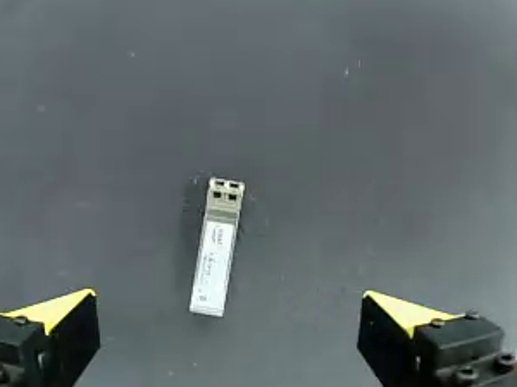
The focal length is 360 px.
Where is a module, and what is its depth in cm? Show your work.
Pixel: (214, 243)
Opposite edges: (205, 313), (227, 179)
Span in pixels = sqrt((227 - 205)**2 + (313 - 179)**2) = 136 px
Real span ~ 5.6 cm
Depth = focal length * real span / span in pixels = 360 * 5.6 / 136 = 14.8 cm
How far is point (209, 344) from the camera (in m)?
0.143
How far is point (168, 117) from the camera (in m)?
0.157
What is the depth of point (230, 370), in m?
0.141
